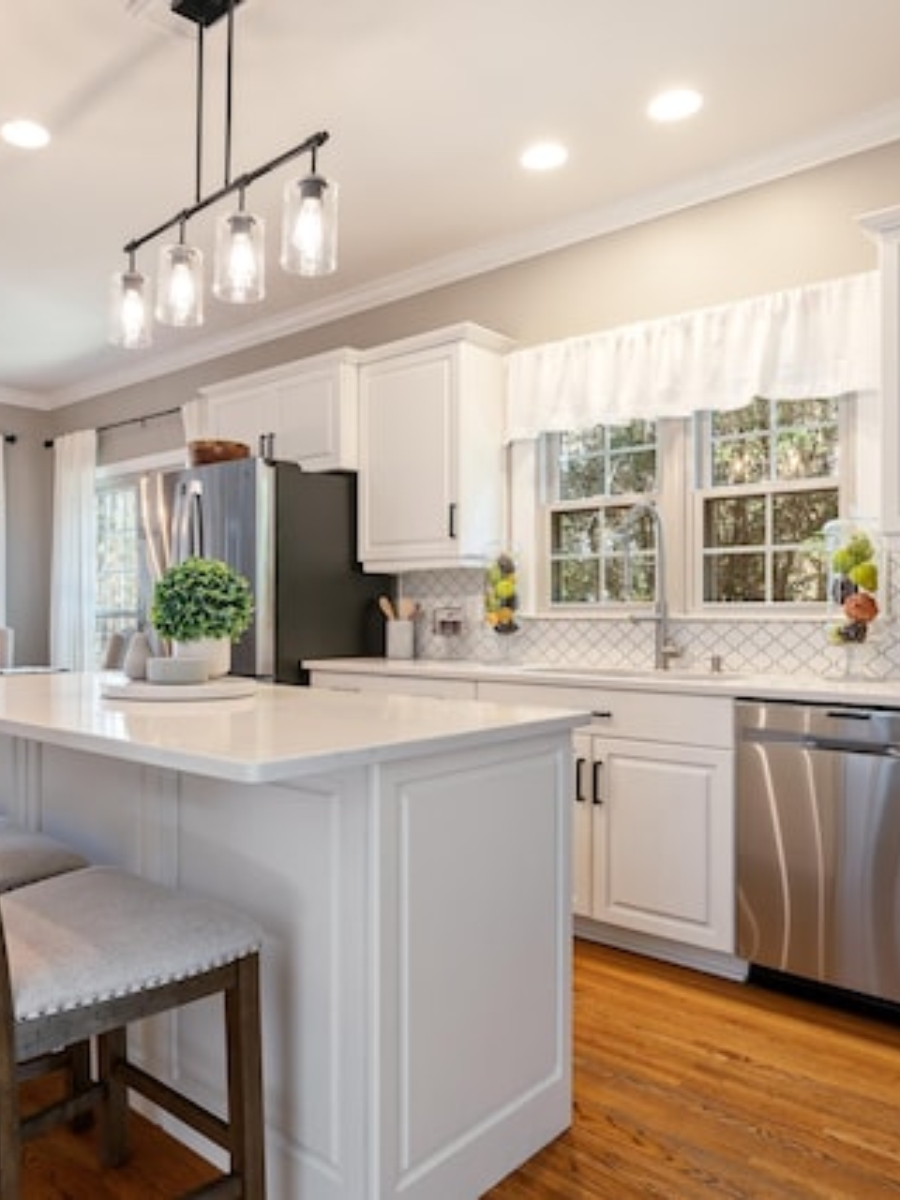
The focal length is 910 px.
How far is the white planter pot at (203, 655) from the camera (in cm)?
229.7
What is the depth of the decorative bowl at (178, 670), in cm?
225.8
